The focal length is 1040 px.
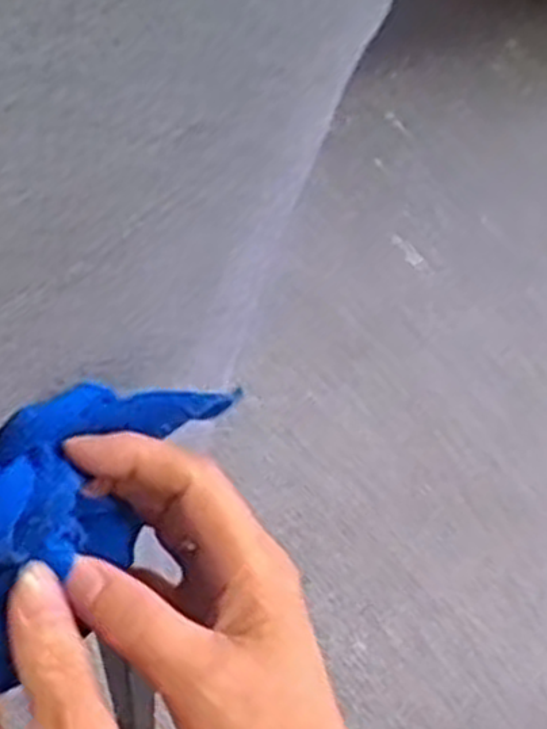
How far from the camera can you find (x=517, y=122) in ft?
5.557

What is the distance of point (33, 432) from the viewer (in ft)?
1.045

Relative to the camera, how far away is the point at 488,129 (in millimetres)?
1687

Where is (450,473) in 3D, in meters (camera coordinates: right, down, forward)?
(0.216, 0.136, 1.280)

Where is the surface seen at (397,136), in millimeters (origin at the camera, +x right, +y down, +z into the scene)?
(187, -341, 1641)

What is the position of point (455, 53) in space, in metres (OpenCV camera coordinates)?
(0.291, -0.494, 1.758)

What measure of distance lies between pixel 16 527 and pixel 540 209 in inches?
54.65

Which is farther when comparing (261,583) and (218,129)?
(261,583)

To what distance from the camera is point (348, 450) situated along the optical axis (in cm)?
128.9

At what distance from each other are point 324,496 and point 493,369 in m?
0.316

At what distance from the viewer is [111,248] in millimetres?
272

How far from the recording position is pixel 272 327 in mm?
1373

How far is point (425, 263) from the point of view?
1.500 m

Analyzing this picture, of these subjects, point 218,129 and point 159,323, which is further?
point 159,323

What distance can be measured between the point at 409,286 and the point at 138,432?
1.163 meters

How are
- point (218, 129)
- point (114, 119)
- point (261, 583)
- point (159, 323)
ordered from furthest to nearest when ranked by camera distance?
1. point (159, 323)
2. point (261, 583)
3. point (218, 129)
4. point (114, 119)

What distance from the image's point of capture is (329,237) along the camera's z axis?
148.8cm

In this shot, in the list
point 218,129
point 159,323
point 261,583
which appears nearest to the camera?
point 218,129

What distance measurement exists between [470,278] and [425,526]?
41.5cm

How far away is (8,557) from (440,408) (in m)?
1.105

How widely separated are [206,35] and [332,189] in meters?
1.296

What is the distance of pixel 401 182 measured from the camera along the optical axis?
5.153 feet

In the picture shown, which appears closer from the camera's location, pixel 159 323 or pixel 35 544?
pixel 35 544
